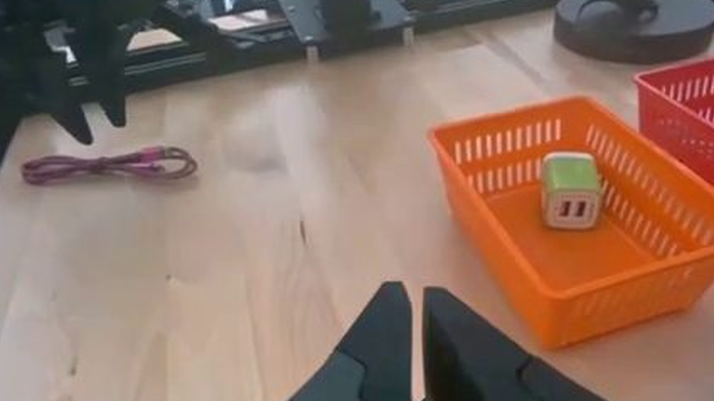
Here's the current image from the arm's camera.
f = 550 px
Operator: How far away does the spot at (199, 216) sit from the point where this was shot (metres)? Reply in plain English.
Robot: Measured from the camera, the spot at (199, 216) is 0.390 m away.
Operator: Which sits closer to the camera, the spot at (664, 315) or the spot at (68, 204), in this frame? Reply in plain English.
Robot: When the spot at (664, 315) and the spot at (68, 204) are compared by distance to the camera, the closer is the spot at (664, 315).
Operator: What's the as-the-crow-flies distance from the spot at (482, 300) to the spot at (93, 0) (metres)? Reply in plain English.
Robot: The segment joining the spot at (482, 300) and the spot at (93, 0) has a length of 0.291 m.
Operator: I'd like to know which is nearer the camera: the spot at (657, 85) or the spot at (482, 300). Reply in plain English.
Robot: Between the spot at (657, 85) and the spot at (482, 300), the one closer to the camera is the spot at (482, 300).
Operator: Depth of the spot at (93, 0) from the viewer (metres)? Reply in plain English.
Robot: Relative to the camera, the spot at (93, 0) sits at a depth of 0.342 m.
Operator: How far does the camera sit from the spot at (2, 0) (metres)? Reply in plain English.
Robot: Measured from the camera, the spot at (2, 0) is 0.340 m away.
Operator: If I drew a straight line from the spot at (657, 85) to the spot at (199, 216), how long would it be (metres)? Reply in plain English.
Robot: A straight line from the spot at (657, 85) to the spot at (199, 216) would be 0.333 m long.
